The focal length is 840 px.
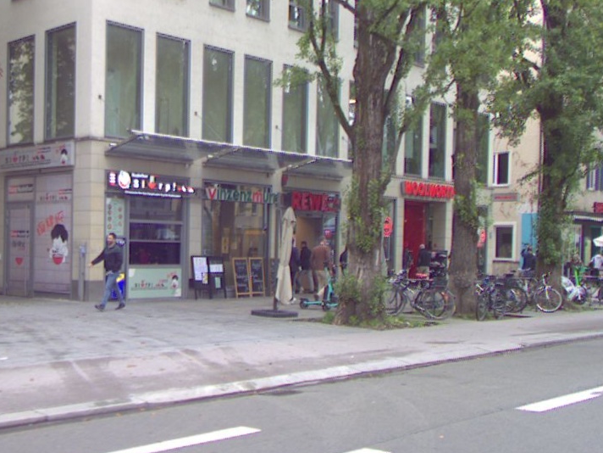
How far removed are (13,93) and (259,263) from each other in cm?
915

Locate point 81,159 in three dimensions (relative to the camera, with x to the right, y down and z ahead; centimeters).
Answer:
(-568, -173, 2158)

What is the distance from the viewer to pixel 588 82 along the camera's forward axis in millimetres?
26494

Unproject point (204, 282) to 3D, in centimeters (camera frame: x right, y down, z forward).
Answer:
(-277, 155, 2442)

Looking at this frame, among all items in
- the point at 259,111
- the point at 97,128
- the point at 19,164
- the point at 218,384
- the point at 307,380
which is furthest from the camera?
the point at 259,111

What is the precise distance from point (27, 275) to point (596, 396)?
55.0 feet

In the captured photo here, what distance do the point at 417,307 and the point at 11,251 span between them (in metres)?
11.3

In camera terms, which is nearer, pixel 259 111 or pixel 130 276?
pixel 130 276

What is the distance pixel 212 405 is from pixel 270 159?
63.1 feet

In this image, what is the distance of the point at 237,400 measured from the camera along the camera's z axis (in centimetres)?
923

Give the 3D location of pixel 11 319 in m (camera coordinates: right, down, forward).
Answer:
(-5.53, 1.71, 15.49)

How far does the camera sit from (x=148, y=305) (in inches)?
795

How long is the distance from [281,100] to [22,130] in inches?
333

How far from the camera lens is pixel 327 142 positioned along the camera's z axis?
30997 mm

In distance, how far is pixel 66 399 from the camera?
8.36 metres

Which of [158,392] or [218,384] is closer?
[158,392]

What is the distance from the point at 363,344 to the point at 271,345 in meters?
1.69

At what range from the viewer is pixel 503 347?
15.8 meters

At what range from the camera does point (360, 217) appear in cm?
1918

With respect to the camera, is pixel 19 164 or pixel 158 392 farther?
pixel 19 164

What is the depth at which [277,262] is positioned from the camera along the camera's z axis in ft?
66.2

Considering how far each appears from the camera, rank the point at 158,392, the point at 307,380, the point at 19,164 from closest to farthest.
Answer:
the point at 158,392 < the point at 307,380 < the point at 19,164

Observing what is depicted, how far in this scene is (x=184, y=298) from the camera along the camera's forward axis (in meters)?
23.7
